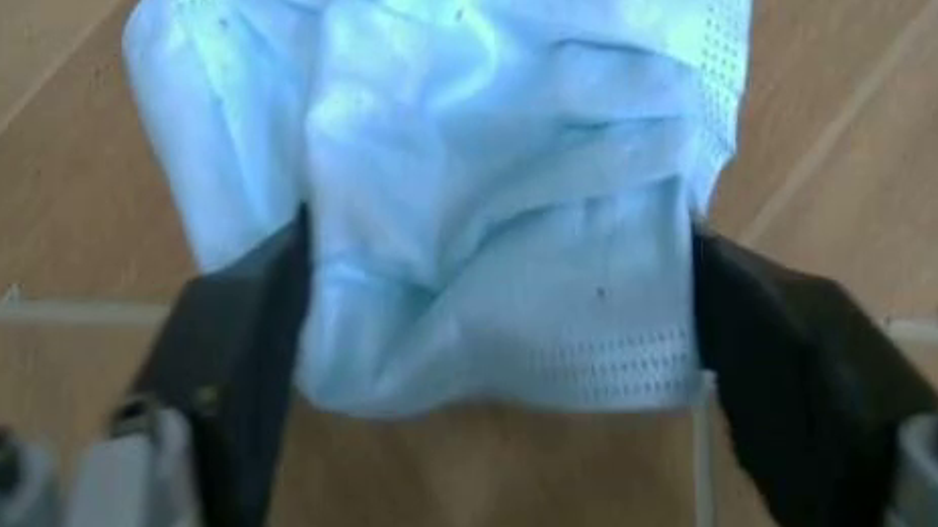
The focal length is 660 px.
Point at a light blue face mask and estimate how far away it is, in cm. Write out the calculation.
Pixel: (495, 100)
Edge pixels: (130, 72), (734, 141)
Apparent size = √((734 - 130)² + (141 - 72)²) = 608 px
Physical size ≈ 13.4 cm
Depth = focal length · physical size / apparent size = 660 · 13.4 / 608 = 14.5 cm
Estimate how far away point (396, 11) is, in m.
0.14
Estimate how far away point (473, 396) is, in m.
0.14
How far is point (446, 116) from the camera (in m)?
0.14
